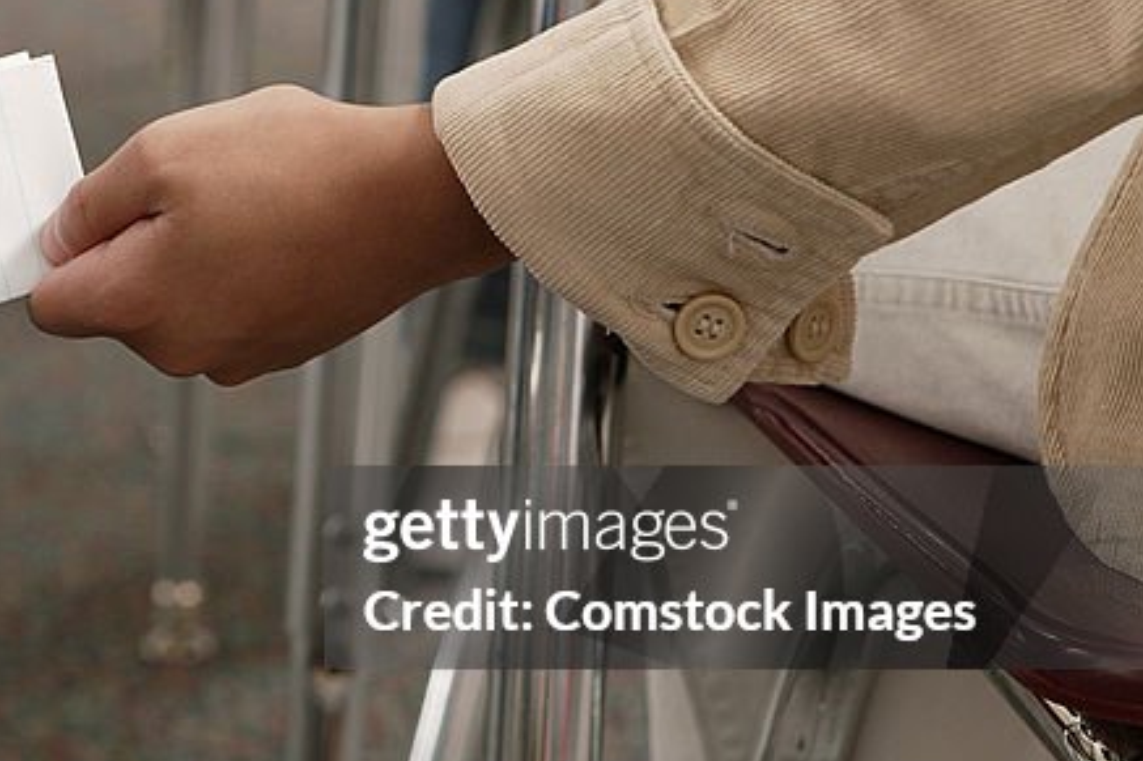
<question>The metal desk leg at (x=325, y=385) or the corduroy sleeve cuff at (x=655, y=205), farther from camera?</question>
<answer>the metal desk leg</answer>
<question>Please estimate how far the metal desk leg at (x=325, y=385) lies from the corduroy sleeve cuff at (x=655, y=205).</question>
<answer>~53.7 cm</answer>
